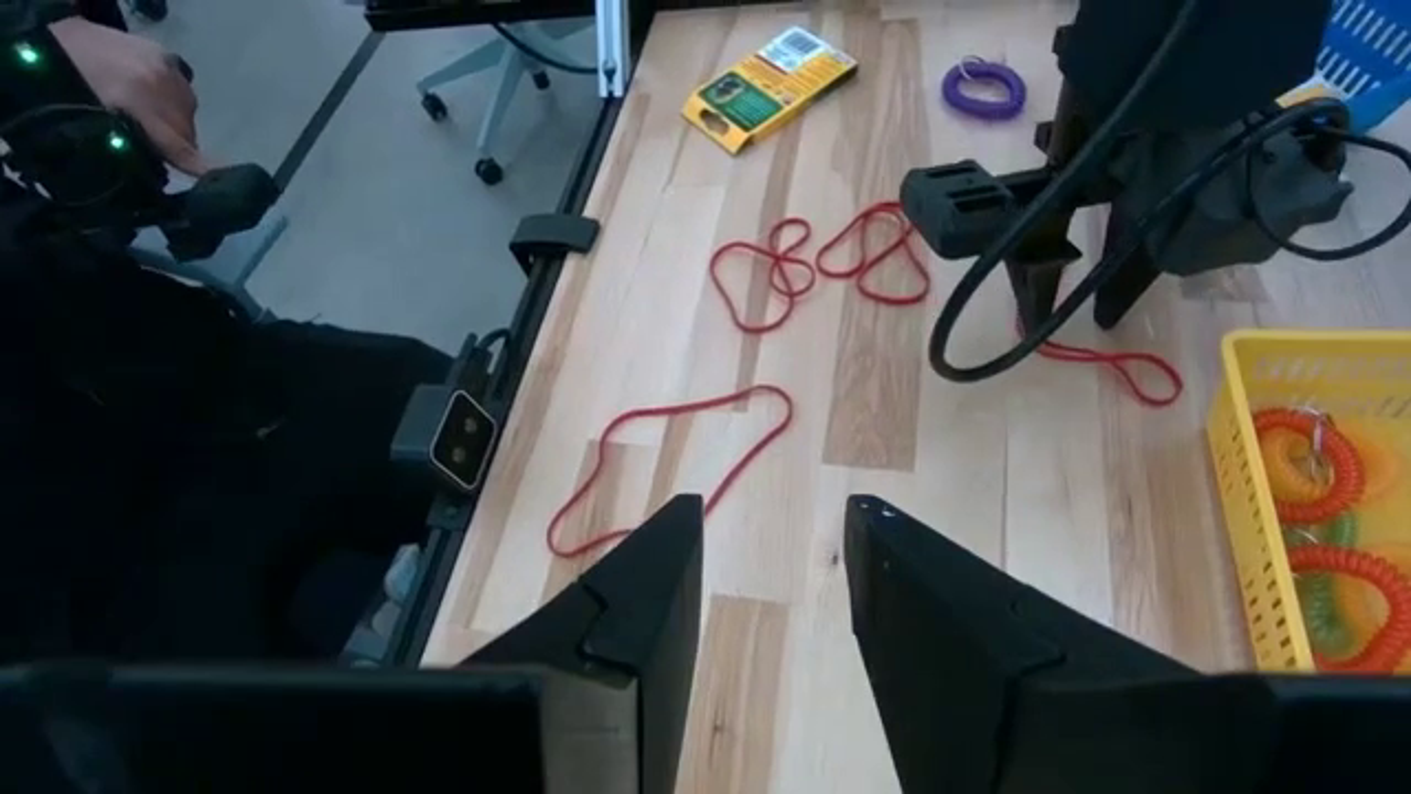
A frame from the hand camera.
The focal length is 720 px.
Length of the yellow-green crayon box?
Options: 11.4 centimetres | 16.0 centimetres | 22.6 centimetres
11.4 centimetres
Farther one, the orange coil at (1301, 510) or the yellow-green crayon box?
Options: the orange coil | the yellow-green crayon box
the yellow-green crayon box
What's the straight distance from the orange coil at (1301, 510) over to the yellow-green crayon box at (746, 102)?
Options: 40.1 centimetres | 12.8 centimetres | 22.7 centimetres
40.1 centimetres
